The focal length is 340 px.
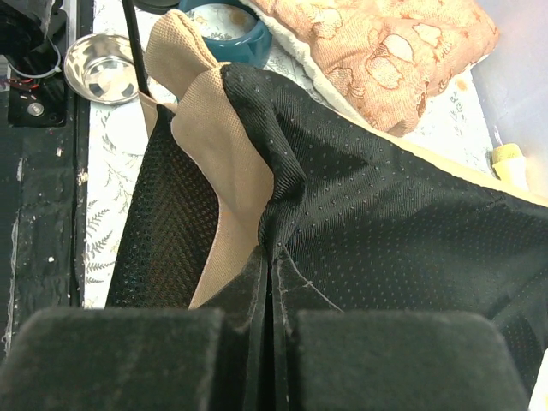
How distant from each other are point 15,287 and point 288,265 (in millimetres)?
442

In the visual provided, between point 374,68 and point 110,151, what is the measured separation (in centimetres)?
40.5

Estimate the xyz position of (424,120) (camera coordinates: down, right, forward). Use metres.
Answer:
(-0.164, 0.276, 0.616)

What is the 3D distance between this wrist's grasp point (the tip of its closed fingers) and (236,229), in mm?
20

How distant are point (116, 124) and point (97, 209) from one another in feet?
0.415

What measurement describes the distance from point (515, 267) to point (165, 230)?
245mm

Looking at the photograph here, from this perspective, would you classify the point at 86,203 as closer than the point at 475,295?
No

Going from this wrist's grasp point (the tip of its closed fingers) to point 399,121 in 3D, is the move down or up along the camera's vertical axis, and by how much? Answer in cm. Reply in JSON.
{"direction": "up", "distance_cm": 15.3}

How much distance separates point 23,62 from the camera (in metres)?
0.443

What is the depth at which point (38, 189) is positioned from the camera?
44.4cm

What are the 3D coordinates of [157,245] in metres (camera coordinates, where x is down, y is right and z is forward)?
(0.017, -0.055, 0.159)

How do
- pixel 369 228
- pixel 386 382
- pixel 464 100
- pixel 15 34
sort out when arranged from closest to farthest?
pixel 386 382
pixel 369 228
pixel 15 34
pixel 464 100

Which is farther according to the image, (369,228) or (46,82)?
(46,82)

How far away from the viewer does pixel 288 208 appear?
0.448 ft

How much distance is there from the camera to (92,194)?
455mm

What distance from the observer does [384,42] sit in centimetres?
52.0

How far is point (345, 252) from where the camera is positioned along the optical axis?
174mm

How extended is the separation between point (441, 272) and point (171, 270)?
159mm

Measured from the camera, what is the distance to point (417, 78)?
1.680 ft

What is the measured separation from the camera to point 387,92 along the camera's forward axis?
19.79 inches

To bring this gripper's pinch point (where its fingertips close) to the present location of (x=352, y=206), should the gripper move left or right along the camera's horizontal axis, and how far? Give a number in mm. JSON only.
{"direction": "right", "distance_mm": 40}

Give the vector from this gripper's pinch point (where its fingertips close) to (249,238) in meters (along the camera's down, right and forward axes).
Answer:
(-0.006, -0.010, 0.004)

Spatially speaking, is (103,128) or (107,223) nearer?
(107,223)

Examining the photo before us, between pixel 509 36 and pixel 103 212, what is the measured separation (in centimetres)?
75.5

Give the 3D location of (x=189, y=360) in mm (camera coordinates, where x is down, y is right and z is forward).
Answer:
(14, -8, 31)

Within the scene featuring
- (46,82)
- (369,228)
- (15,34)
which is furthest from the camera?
(46,82)

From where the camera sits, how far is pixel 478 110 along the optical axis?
653mm
